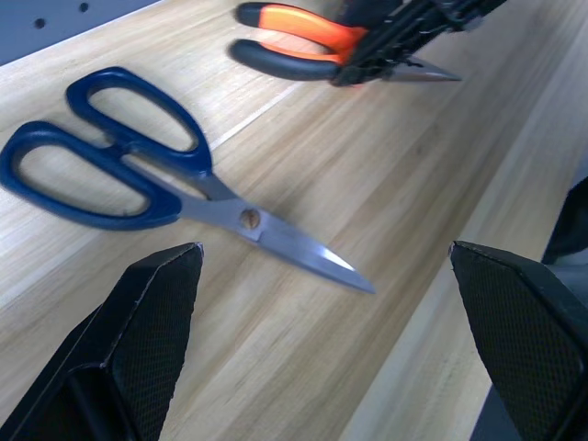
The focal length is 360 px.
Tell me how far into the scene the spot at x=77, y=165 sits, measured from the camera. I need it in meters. approximately 0.170 meters
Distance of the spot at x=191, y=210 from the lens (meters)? approximately 0.172 meters
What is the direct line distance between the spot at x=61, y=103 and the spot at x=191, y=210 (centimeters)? approximately 8.9 centimeters
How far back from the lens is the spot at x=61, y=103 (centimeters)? approximately 18.0 centimeters
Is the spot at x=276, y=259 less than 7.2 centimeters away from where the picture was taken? no
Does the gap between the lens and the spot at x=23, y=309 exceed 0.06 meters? yes
